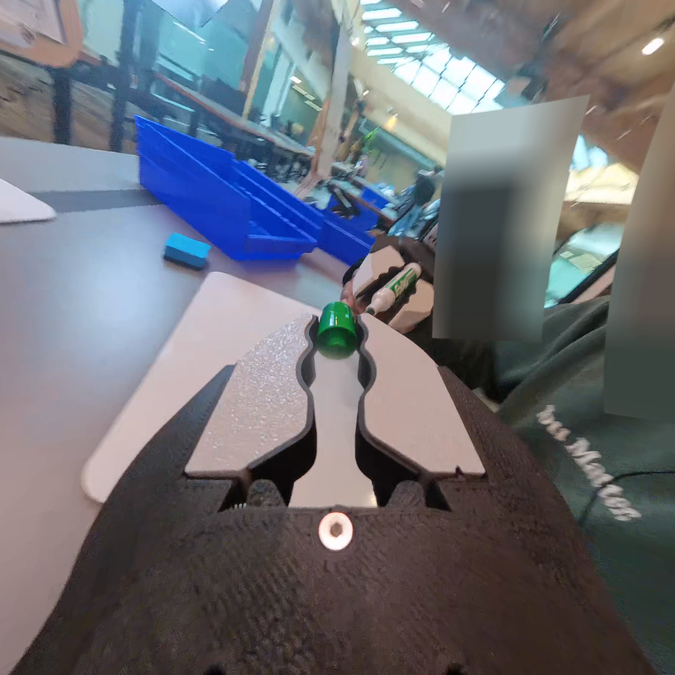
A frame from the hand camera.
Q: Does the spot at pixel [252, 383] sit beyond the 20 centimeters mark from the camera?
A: no
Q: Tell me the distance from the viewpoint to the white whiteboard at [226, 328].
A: 32.2 centimeters
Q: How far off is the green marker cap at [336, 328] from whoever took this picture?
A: 11.6 centimeters
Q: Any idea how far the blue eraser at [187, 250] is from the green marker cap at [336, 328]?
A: 34.8 centimeters
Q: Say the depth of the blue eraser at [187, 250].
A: 37.7 centimeters
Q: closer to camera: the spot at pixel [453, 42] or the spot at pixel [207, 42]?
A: the spot at pixel [453, 42]
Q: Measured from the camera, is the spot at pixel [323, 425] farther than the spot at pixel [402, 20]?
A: no
